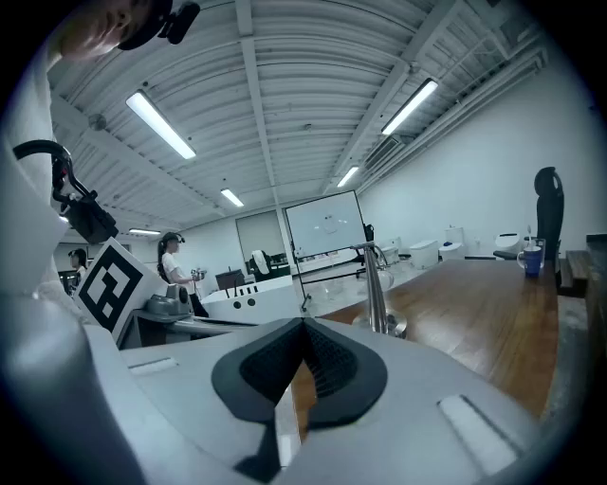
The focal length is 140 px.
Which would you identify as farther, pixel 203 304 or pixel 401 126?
pixel 401 126

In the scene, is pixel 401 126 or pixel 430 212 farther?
pixel 430 212

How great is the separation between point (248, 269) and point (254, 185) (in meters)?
2.38

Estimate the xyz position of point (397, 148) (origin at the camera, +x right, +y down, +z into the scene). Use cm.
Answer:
(183.2, -191.1, 220.3)

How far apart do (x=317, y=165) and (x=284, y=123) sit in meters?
1.48

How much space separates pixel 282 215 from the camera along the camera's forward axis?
416.8cm

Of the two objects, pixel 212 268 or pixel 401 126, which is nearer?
pixel 401 126

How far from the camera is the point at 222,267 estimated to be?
3933 mm

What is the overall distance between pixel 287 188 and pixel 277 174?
761 mm

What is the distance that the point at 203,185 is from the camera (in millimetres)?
2542

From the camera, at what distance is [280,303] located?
169.3 centimetres

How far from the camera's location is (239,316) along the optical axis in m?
1.60

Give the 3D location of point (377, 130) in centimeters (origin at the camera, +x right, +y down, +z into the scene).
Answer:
(130.0, -207.0, 200.2)

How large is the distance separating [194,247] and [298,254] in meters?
3.58

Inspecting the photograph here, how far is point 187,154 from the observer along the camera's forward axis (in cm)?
131.9

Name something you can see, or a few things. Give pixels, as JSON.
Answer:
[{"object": "person", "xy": [173, 260]}, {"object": "lamp", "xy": [377, 289]}]

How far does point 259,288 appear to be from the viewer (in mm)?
1784

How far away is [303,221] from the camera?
218.7 centimetres
